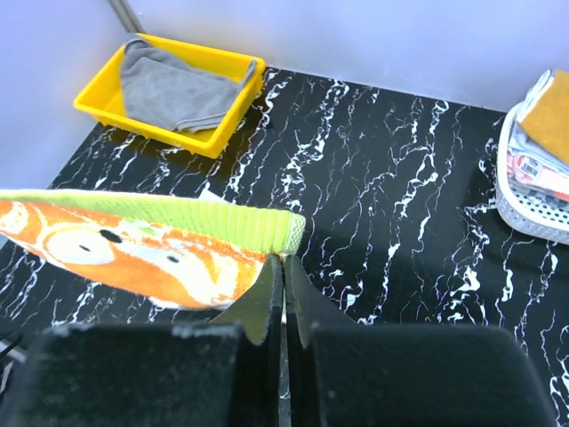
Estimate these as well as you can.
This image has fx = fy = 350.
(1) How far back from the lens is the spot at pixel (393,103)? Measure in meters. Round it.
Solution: 0.71 m
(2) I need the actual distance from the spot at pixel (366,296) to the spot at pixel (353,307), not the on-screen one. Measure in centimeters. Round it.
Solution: 3 cm
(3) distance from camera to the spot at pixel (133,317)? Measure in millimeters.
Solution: 592 mm
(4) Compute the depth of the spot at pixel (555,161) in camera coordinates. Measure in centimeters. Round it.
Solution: 51 cm
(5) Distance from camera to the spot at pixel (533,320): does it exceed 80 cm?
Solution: no
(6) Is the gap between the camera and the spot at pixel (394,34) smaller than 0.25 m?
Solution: no
